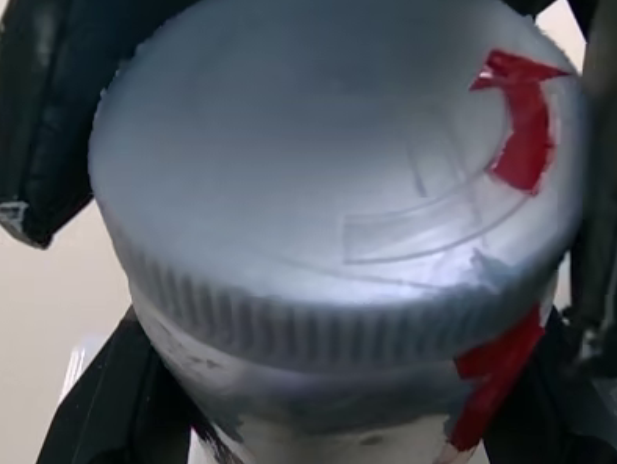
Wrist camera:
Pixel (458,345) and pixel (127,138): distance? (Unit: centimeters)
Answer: 4.7cm.
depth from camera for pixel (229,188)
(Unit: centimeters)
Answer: 7.2cm.
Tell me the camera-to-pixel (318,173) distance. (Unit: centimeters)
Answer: 7.3cm.
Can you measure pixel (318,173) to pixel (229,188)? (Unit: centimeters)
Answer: 1.1cm.
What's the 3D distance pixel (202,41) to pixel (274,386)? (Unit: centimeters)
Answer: 4.7cm.
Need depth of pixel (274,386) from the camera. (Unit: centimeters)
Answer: 7.4cm.
